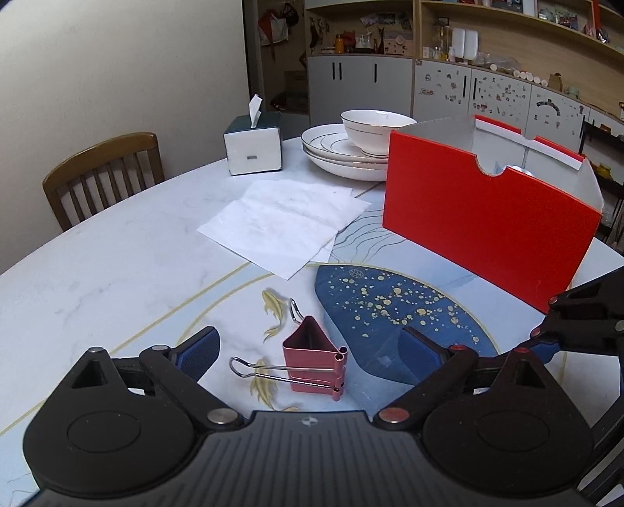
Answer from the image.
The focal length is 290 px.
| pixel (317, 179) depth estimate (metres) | 0.42 |
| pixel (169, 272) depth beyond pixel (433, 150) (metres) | 0.04 |
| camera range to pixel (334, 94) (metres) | 2.17 |
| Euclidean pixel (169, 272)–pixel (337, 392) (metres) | 0.20 |
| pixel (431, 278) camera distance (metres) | 0.25 |
